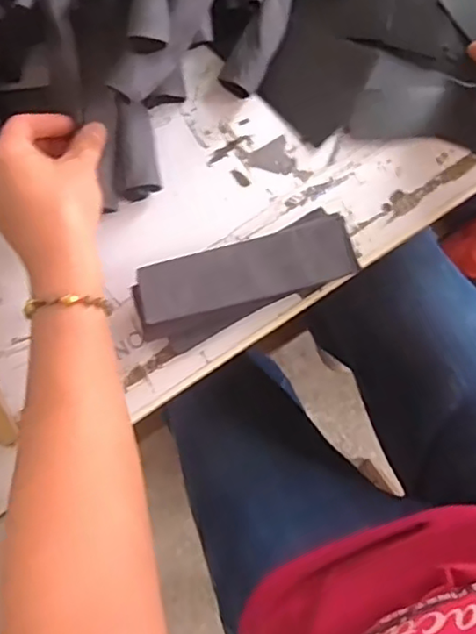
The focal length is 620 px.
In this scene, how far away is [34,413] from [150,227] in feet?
0.570

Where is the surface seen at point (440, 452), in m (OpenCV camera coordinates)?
(0.164, 0.108, 0.499)

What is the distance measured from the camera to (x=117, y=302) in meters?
0.477

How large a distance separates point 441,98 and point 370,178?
92mm

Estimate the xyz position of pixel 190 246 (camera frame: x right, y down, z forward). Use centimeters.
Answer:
(-3.6, -5.6, 48.1)

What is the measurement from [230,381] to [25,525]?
293 millimetres

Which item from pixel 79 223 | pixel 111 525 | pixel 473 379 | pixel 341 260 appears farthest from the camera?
pixel 473 379

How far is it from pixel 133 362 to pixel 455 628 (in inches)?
10.57

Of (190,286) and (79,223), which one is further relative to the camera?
(190,286)

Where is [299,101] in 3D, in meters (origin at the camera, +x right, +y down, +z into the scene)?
(0.051, -0.178, 0.487)

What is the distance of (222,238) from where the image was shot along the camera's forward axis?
1.575 feet

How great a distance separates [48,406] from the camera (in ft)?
1.206

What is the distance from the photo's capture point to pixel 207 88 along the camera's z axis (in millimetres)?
498

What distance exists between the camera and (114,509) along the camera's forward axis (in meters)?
0.361

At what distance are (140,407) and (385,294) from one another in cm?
21.0

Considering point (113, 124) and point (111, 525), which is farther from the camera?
point (113, 124)

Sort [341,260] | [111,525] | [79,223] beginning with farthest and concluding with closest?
[341,260] → [79,223] → [111,525]

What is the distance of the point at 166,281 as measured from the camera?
1.464ft

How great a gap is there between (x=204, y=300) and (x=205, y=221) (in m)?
0.075

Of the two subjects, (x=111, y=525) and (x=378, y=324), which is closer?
(x=111, y=525)

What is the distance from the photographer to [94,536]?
348 millimetres

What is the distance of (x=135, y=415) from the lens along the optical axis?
467mm

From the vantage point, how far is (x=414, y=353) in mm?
501
